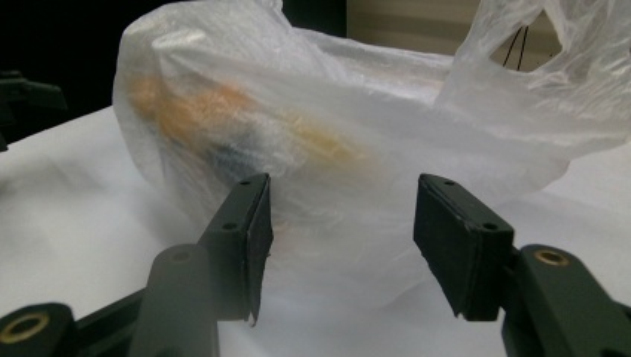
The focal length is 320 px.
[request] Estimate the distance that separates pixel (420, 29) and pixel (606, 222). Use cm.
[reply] They're about 137.0 centimeters apart.
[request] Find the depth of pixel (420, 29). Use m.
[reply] 1.406 meters from the camera.
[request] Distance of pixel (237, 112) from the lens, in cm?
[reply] 16.9 centimeters from the camera.
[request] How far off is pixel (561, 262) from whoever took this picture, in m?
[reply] 0.065 meters or so.
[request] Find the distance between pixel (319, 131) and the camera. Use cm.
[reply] Pixel (319, 131) sits about 15.6 centimeters away.
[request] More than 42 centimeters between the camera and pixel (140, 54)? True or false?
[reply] False.
